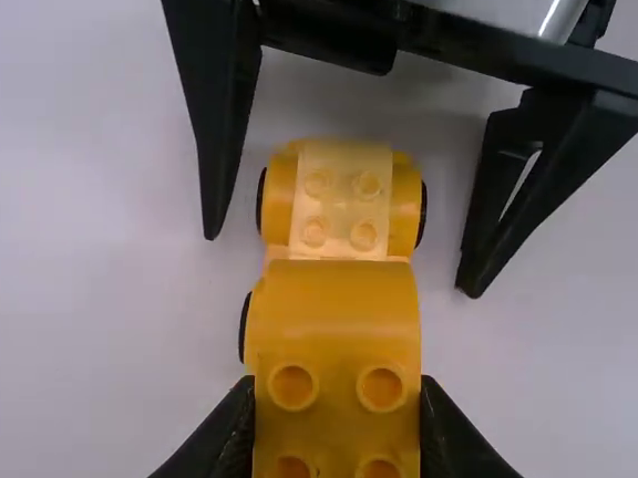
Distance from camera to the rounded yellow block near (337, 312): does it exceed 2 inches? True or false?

True

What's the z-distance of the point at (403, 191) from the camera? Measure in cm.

14.5 centimetres

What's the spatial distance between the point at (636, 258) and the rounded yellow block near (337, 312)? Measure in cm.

16.0 centimetres

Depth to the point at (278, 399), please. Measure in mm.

78 millimetres

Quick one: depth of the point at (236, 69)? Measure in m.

0.124 metres

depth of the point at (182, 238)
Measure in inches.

7.1 inches

